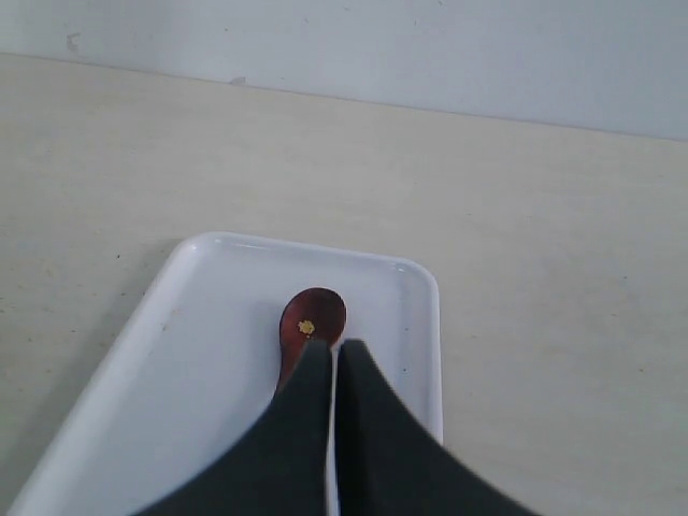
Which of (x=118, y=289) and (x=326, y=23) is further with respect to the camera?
(x=326, y=23)

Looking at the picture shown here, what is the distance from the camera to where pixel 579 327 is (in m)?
0.382

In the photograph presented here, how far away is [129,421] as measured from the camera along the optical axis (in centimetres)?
29.3

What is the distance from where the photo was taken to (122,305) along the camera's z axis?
363 mm

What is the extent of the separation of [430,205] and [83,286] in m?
0.299

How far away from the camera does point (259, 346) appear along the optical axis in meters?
0.342

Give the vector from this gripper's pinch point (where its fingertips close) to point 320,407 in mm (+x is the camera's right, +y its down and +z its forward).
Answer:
(-3, -4, -35)

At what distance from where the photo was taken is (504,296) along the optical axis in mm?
402

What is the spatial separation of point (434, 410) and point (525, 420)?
55mm

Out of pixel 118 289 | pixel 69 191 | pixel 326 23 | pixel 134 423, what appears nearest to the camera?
pixel 134 423

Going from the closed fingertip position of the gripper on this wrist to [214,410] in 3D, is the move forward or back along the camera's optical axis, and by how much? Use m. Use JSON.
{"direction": "forward", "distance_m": 0.183}

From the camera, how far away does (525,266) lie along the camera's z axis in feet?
1.422

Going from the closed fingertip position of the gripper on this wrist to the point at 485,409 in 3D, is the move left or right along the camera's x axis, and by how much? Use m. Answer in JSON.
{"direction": "right", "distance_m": 0.086}

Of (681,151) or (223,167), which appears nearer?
(223,167)

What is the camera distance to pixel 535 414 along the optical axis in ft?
1.046

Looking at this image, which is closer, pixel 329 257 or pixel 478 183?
pixel 329 257

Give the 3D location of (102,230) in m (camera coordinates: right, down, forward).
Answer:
(-0.192, -0.004, 0.427)

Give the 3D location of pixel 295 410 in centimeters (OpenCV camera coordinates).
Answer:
(-0.8, 2.8, 8.5)

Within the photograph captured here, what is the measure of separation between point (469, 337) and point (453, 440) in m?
0.082

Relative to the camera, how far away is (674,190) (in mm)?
556

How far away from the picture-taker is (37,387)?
1.007ft

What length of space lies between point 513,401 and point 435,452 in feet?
0.909

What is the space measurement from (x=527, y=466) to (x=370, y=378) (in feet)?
0.786

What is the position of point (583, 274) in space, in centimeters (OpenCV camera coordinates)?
(19.4, 3.2, 43.0)

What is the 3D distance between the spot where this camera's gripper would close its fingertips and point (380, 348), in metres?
0.234

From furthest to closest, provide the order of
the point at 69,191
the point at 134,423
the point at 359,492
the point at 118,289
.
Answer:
the point at 69,191, the point at 118,289, the point at 134,423, the point at 359,492

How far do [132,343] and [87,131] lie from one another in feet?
1.042
